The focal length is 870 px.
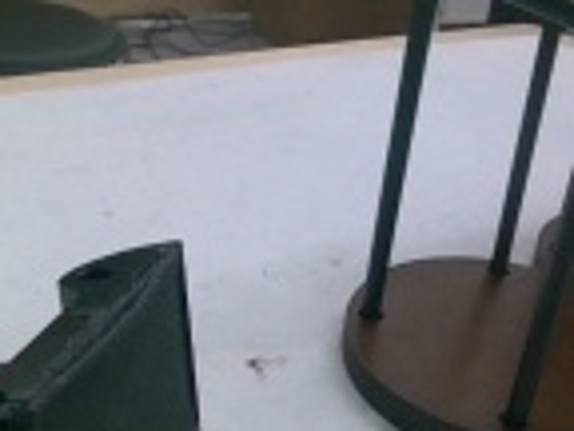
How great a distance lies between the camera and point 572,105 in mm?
567

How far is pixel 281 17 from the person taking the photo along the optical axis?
9.688 ft

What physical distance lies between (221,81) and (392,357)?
0.946 feet

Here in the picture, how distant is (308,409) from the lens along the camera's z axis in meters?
0.260

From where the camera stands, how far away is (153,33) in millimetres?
2890

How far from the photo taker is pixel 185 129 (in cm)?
45.1

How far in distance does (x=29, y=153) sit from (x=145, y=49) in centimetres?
241.2

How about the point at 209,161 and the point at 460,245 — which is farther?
the point at 209,161

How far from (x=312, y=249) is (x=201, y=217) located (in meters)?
0.049

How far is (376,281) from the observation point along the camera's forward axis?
280mm

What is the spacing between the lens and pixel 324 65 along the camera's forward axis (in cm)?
57.4

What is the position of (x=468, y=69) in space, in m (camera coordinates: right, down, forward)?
(0.130, -0.103, 0.613)

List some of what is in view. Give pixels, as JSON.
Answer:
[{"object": "dark two-bay wire cup holder", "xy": [504, 365]}]

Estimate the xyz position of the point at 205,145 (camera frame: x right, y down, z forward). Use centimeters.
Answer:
(-3.7, -3.3, 43.3)

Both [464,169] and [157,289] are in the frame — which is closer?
[157,289]

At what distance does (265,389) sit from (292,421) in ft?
0.054

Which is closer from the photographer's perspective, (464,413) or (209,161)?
(464,413)

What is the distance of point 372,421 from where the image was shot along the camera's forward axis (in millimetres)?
257
